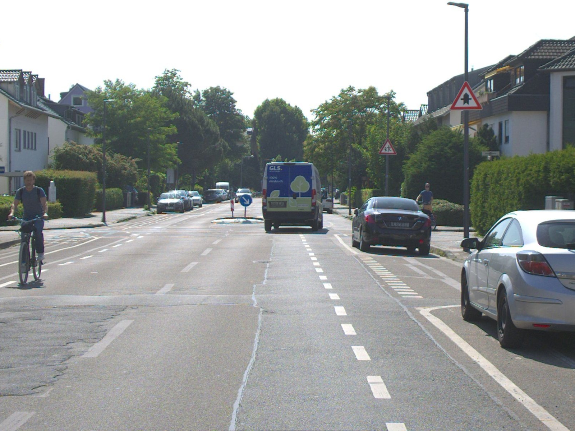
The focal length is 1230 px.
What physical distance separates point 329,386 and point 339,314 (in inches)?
215

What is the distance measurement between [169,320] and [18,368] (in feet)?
13.2

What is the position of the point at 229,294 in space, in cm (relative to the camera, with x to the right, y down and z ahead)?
(-81, 109, 1708)

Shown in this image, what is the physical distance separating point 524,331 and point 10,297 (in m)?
7.66

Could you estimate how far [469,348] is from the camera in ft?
39.3

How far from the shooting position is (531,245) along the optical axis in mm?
12238

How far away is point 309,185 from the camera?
148ft

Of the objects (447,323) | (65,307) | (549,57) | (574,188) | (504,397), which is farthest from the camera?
(549,57)

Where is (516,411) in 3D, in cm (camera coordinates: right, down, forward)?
(162, 138, 872)

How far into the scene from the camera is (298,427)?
26.0 ft

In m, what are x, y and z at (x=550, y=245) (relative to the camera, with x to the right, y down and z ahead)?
(2.55, 0.29, 11.92)

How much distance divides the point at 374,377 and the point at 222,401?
1.71 meters

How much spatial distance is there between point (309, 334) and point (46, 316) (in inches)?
136

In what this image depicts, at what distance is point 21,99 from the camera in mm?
79350

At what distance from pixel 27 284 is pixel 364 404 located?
1151cm

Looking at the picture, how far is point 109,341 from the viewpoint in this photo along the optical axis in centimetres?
1213

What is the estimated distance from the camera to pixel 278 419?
8196 millimetres

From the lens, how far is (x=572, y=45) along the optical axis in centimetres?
6457

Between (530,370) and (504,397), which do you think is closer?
(504,397)

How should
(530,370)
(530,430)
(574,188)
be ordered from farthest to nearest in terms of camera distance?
1. (574,188)
2. (530,370)
3. (530,430)

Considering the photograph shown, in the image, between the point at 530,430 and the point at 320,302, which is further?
the point at 320,302

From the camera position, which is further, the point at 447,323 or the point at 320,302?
the point at 320,302

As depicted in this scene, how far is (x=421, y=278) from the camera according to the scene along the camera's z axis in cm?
2117
